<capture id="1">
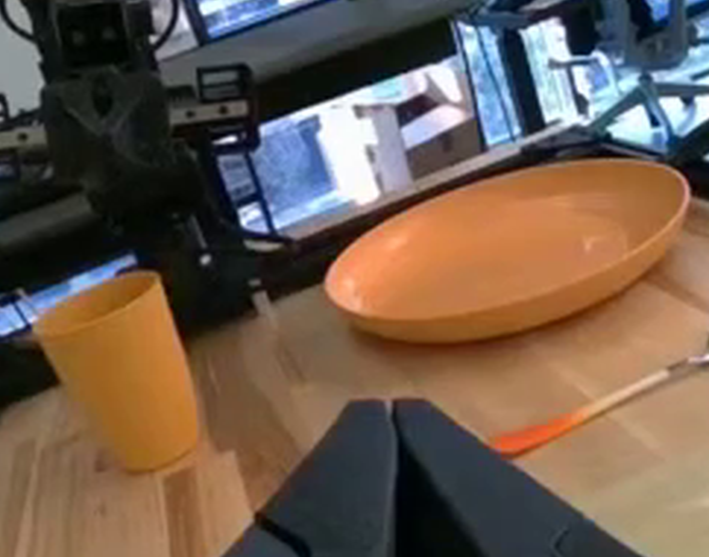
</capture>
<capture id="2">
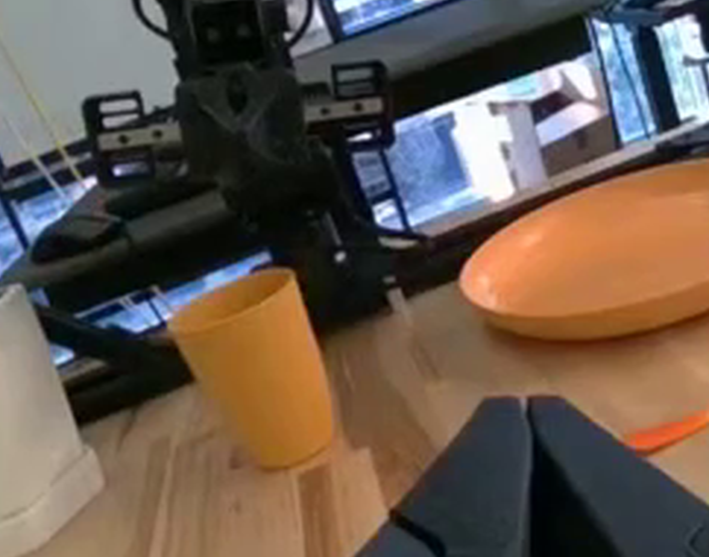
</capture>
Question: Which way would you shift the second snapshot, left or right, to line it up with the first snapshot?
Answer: left

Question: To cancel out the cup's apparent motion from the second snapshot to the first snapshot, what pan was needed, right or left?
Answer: left

